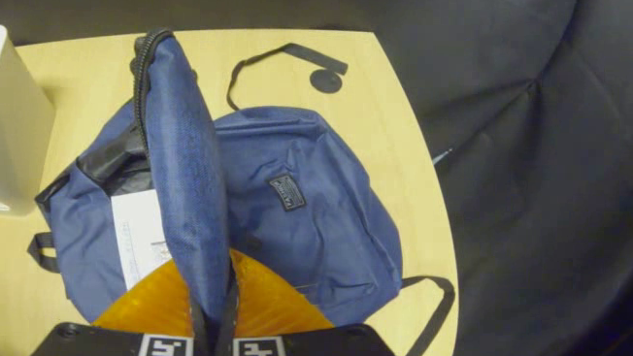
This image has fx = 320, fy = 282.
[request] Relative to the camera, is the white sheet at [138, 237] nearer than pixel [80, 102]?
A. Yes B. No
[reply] A. Yes
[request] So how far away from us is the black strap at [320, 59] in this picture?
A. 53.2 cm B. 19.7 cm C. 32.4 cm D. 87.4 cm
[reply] A. 53.2 cm
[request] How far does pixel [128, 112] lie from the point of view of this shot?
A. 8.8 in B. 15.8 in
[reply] B. 15.8 in
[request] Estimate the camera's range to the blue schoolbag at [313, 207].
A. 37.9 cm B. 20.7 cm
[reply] A. 37.9 cm
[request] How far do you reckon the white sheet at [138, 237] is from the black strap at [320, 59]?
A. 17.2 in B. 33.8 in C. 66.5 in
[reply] A. 17.2 in
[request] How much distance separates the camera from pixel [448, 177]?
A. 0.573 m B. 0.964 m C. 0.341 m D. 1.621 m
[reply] B. 0.964 m
